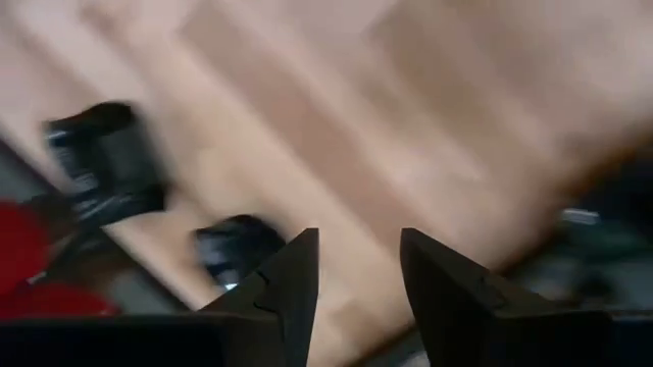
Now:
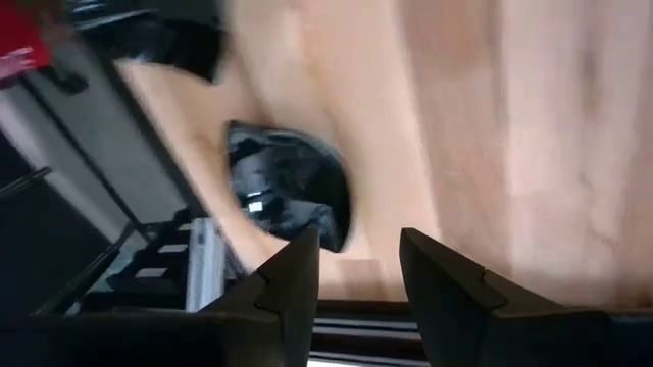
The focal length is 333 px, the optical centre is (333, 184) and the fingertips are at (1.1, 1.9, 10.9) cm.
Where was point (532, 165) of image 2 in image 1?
[394, 159]
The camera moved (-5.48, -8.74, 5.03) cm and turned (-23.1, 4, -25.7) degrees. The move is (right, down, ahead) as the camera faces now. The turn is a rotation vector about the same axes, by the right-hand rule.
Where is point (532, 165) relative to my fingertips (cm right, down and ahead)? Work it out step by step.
Match in image 1: (394, 159)
Lens distortion: small
Corrected for the turn = (394, 159) rotated by (23.1, -4, 25.7) degrees = (413, 46)
Shift in x = 413 - 532 = -119 px
Pixels from centre = 413 - 333 = 80 px
Depth = (focal length · move right - pixels from centre · move ahead) / shift = (333 · (-5.48) - 80 · 5.03) / (-119) = (-1824.84 - 402.4) / (-119) = -2227.24 / (-119) = 18.7 cm
Right of the camera = (x - centre x) · depth / focal length = (532 - 333) · 18.7 / 333 = 11.2 cm
Down from the camera = (y - centre y) · depth / focal length = (165 - 184) · 18.7 / 333 = -1.1 cm
From the fingertips = (right, down, depth) - fingertips = (11.2, -1.1, 18.7) - (1.1, 1.9, 10.9) = (10.1, -3.0, 7.8) cm
Would closing now pinch that exact spot? no
